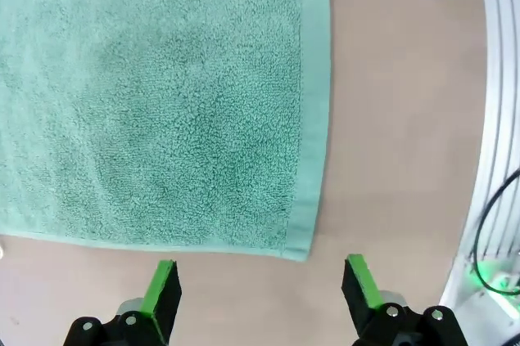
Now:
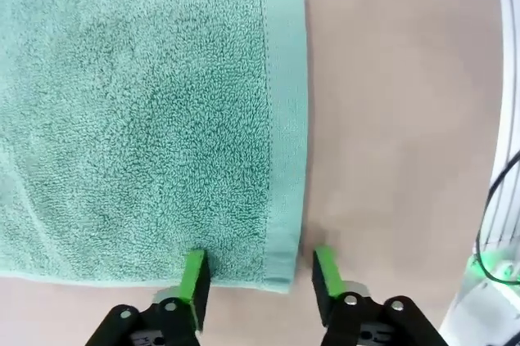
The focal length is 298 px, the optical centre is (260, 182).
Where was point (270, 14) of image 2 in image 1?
[305, 46]
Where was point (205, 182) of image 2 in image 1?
[250, 165]
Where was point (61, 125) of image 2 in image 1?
[137, 113]
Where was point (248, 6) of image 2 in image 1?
[290, 39]
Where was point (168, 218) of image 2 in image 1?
[218, 191]
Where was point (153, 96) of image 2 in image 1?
[217, 98]
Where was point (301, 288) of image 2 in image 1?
[315, 258]
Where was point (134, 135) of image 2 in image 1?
[199, 126]
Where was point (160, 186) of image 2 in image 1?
[214, 167]
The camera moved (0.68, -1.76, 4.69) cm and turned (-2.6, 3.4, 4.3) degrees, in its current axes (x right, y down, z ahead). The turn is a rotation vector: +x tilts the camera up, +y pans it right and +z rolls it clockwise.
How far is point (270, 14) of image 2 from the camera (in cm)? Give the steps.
Same point in image 1: (305, 46)
Lens distortion: too large to triangulate
Depth by eye: about 11.0 cm
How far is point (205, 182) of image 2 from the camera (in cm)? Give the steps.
Same point in image 1: (250, 165)
Lens distortion: small
Without the rotation = (250, 165) rotated by (2.6, -3.4, -4.3) degrees = (230, 153)
Disparity in y = 153 - 182 = -29 px
Pixels from centre = 153 - 182 = -29 px
Depth = (focal length * move down - pixels from centre * move ahead) / disparity = (298 * (-1.76) - (-29) * 4.69) / (-29) = (-524.48 - (-136.01)) / (-29) = -388.47 / (-29) = 13.4 cm
